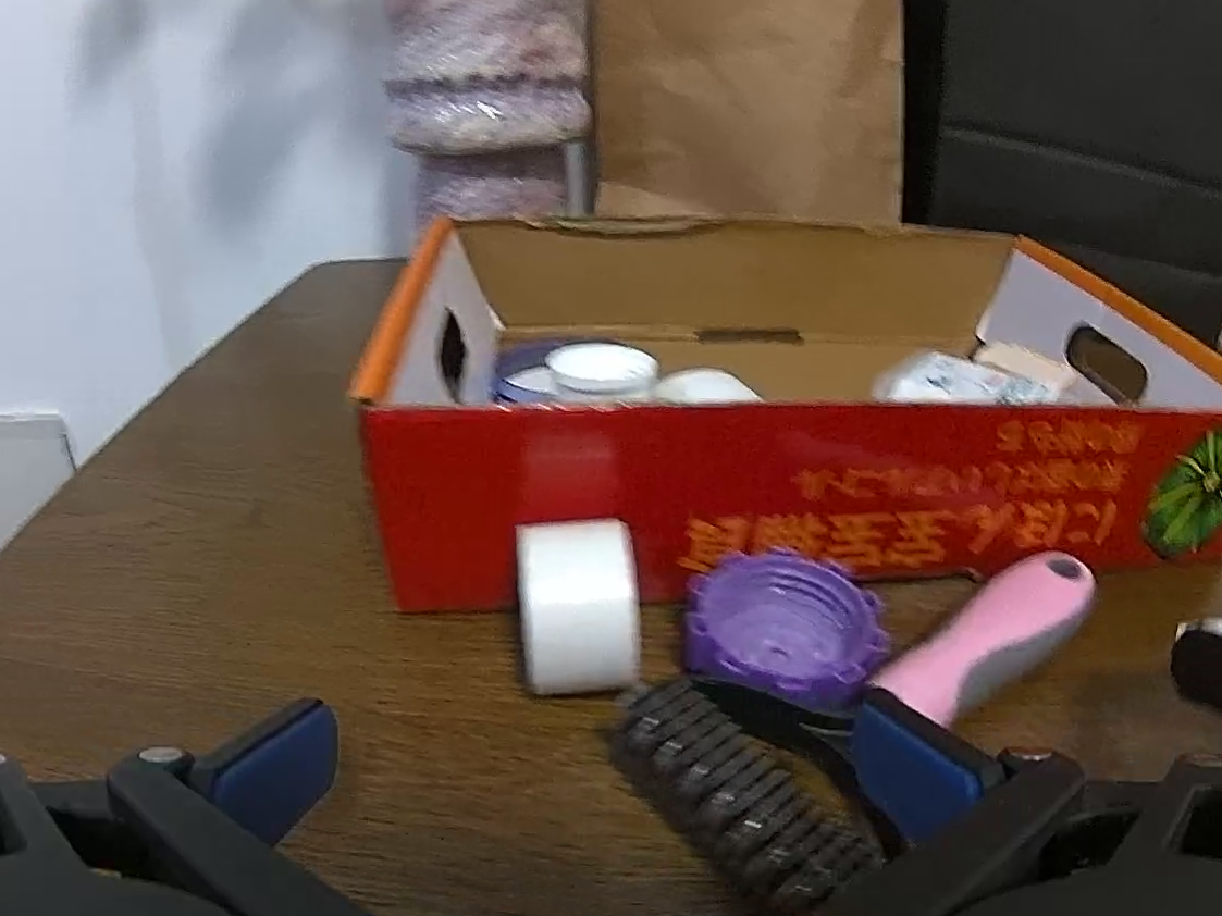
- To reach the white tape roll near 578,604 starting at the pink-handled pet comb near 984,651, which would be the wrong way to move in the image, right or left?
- right
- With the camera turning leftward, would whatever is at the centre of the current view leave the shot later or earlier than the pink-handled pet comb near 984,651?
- later
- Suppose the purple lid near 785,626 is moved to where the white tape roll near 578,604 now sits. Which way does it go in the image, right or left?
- left
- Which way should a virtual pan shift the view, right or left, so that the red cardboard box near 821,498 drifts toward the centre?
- right
